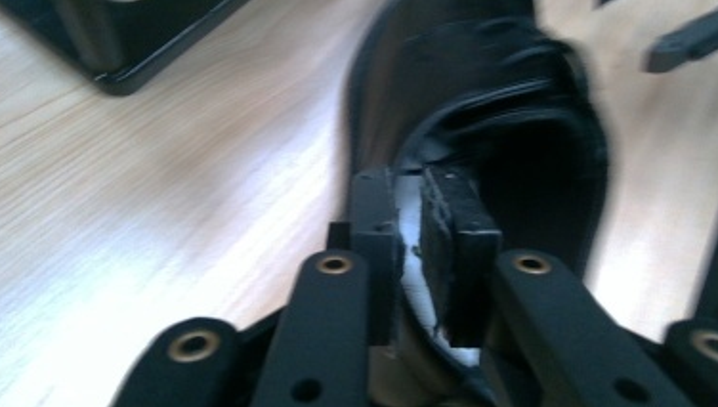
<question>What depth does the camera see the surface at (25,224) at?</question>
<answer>17.2 centimetres</answer>
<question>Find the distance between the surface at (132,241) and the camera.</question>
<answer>18.1 centimetres</answer>
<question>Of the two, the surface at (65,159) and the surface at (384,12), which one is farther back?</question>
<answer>the surface at (384,12)</answer>
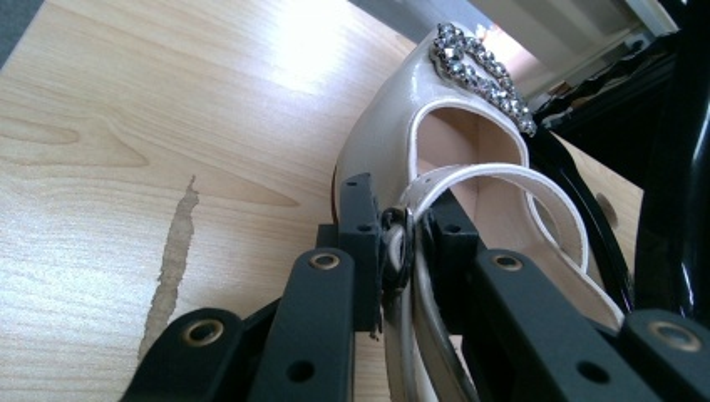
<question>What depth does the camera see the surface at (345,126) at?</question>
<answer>23.4 centimetres</answer>
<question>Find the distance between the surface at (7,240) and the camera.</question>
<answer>11.9 centimetres</answer>
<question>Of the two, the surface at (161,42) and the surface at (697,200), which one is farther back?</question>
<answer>the surface at (161,42)</answer>
